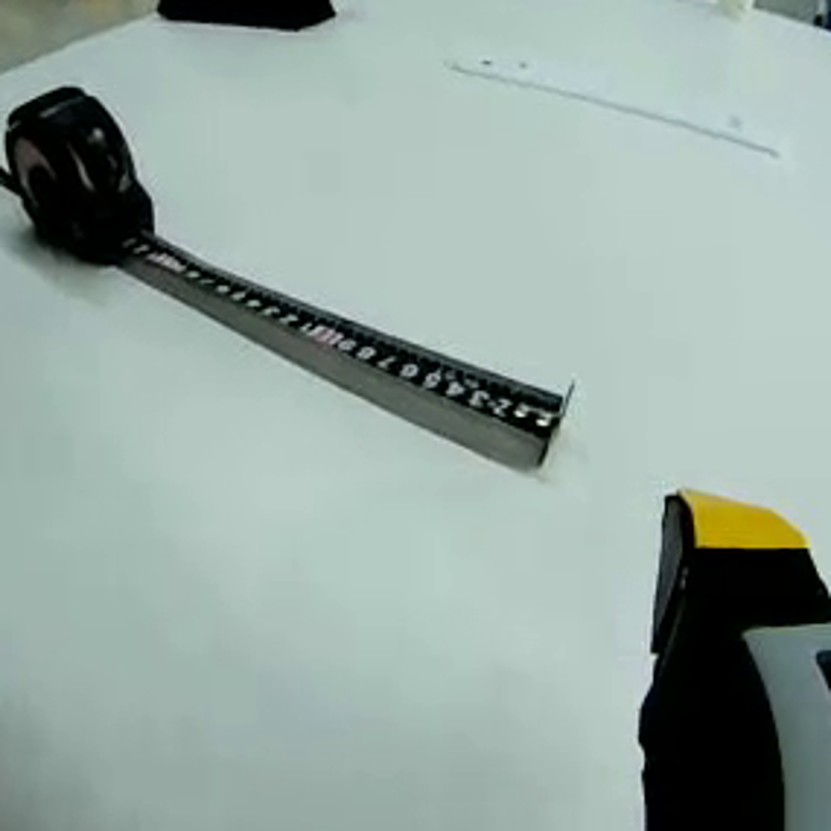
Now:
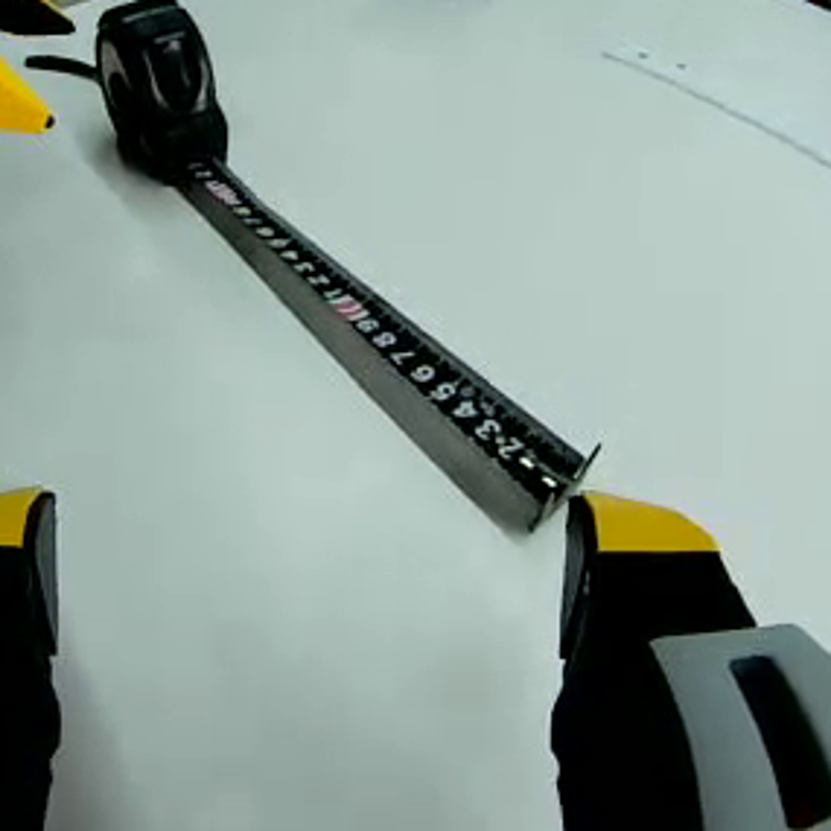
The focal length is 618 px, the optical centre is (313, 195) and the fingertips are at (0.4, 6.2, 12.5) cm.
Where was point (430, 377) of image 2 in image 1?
[416, 372]
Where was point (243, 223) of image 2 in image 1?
[196, 284]
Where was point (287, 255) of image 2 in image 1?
[250, 304]
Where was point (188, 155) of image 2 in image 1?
[120, 234]
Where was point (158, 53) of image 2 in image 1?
[83, 143]
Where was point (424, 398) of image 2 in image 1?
[419, 389]
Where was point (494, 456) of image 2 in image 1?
[493, 416]
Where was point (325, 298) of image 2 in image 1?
[301, 333]
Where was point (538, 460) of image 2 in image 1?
[530, 408]
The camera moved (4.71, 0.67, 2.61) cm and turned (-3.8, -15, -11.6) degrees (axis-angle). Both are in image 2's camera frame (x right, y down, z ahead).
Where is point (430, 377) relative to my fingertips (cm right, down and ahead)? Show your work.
Same point in image 1: (416, 372)
Lens distortion: small
Corrected for the turn = (416, 372) rotated by (3.8, 15, 11.6) degrees = (552, 375)
Parallax in x = 552 - 430 = 122 px
Pixels from centre = 552 - 313 = 239 px
Depth = (focal length * move right - pixels from centre * move ahead) / parallax = (618 * 4.71 - 239 * 2.61) / 122 = (2910.78 - 623.79) / 122 = 2286.99 / 122 = 18.7 cm
Right of the camera: about 3.7 cm
Down from the camera: about 5.8 cm
From the fingertips = (right, down, depth) - fingertips = (3.7, 5.8, 18.7) - (0.4, 6.2, 12.5) = (3.3, -0.4, 6.2) cm
Between the fingers? no
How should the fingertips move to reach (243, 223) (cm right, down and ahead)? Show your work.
Same point in image 1: (196, 284)
Lens distortion: small
Corrected for the turn = (196, 284) rotated by (3.8, 15, 11.6) degrees = (347, 233)
Parallax in x = 347 - 243 = 104 px
Pixels from centre = 347 - 313 = 34 px
Depth = (focal length * move right - pixels from centre * move ahead) / parallax = (618 * 4.71 - 34 * 2.61) / 104 = (2910.78 - 88.74) / 104 = 2822.04 / 104 = 27.1 cm
Right of the camera = (x - centre x) * depth / focal length = (243 - 313) * 27.1 / 618 = -3.1 cm
Down from the camera = (y - centre y) * depth / focal length = (223 - 195) * 27.1 / 618 = 1.2 cm
From the fingertips = (right, down, depth) - fingertips = (-3.1, 1.2, 27.1) - (0.4, 6.2, 12.5) = (-3.5, -5.0, 14.6) cm
Between the fingers? no
